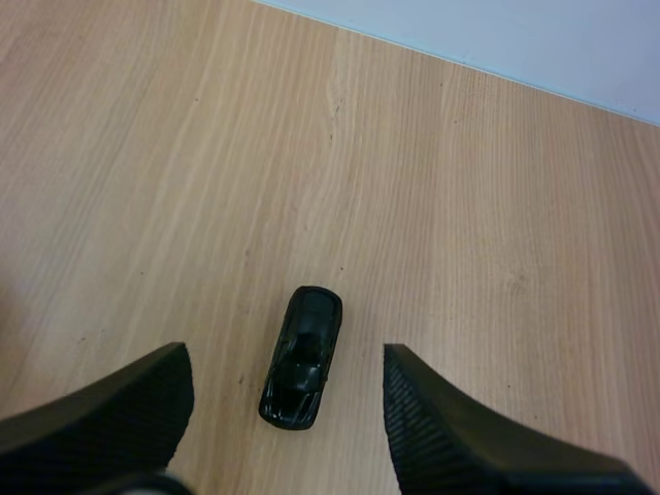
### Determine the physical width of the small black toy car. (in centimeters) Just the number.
2.7

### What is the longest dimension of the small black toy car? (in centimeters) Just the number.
6.8

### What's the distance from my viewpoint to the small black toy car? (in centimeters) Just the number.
18.4

